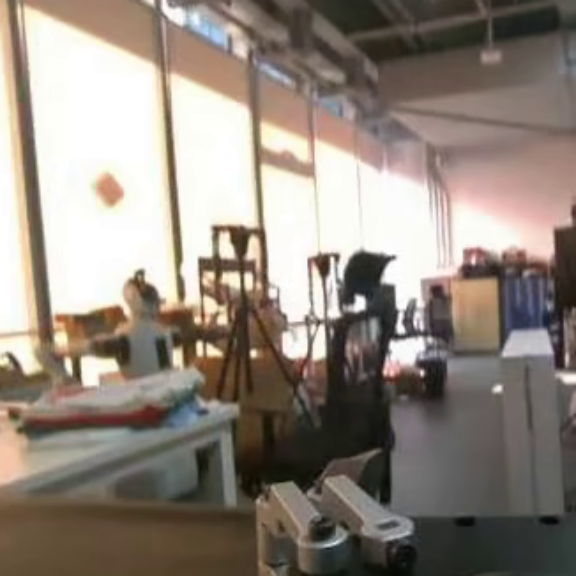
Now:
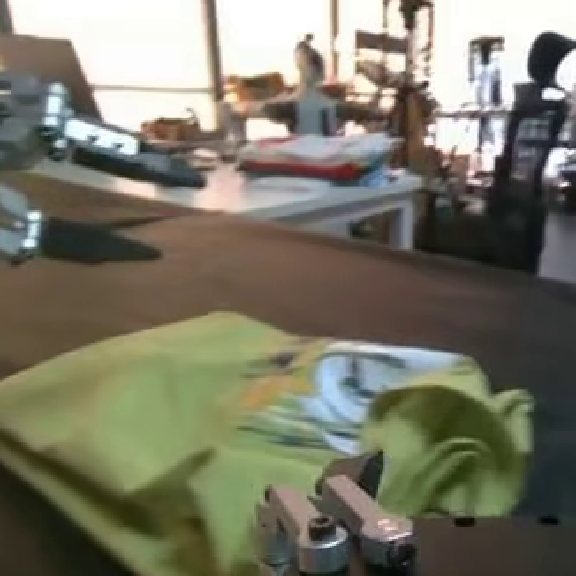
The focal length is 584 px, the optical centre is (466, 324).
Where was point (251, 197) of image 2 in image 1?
[31, 460]
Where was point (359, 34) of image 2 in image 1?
[201, 260]
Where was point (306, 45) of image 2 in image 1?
[137, 280]
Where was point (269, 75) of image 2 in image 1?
[107, 308]
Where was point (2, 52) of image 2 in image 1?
out of view
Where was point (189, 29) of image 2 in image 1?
[13, 274]
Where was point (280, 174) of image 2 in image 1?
[70, 428]
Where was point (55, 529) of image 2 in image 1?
out of view
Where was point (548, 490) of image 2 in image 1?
out of view
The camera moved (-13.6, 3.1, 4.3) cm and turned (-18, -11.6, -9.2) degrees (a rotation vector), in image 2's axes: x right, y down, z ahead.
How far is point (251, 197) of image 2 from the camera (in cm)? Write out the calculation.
Match in image 1: (31, 460)
Lens distortion: too large to triangulate
Depth by eye ≈ 103.5 cm
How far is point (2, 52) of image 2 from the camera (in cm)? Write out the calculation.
Match in image 1: out of view, so can't triangulate
Depth by eye ≈ 140.4 cm
